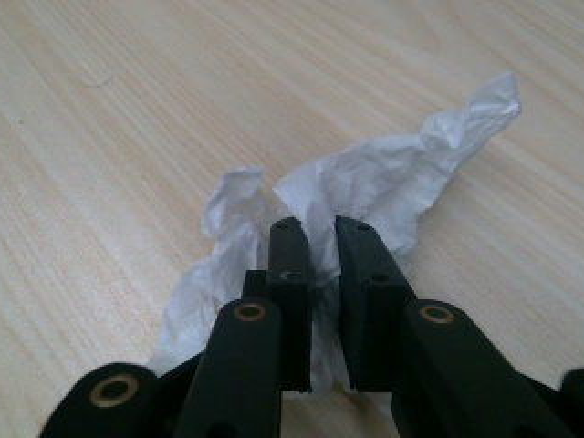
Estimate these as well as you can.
<question>Is the camera more than 0.13 metres away from the crumpled white tissue located at column 404, row 172?
(a) Yes
(b) No</question>
<answer>b</answer>
<question>Which object lies further away from the lens, the spot at pixel column 128, row 274 or the spot at pixel column 265, row 340?
(a) the spot at pixel column 128, row 274
(b) the spot at pixel column 265, row 340</question>
<answer>a</answer>
<question>How far is the spot at pixel column 4, row 291 from where the picture was taken?
(a) 0.20 metres
(b) 0.11 metres
(c) 0.37 metres</question>
<answer>b</answer>
